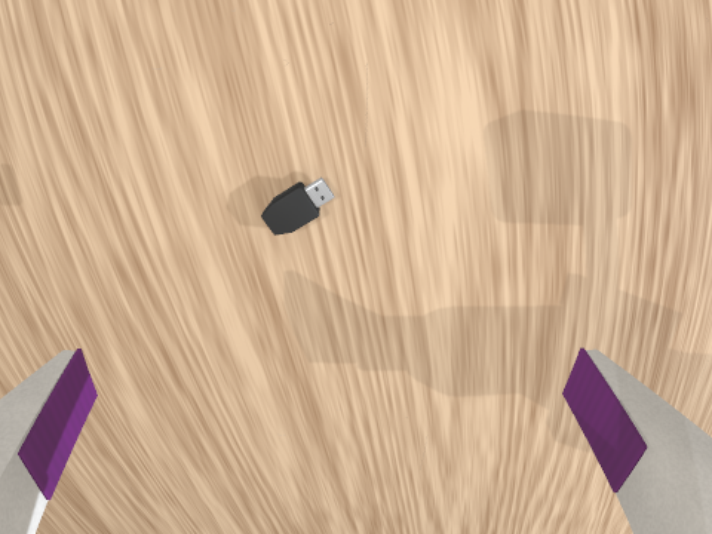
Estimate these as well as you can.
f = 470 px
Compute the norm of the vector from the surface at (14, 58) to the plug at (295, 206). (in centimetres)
12.1 centimetres

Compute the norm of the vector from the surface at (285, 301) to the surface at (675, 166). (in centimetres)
16.8 centimetres

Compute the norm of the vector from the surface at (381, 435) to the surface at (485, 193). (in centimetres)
12.1 centimetres

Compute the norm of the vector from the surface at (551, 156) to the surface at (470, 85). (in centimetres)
4.0 centimetres

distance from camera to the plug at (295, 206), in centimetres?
15.3 centimetres

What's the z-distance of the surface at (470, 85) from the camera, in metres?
0.145 metres

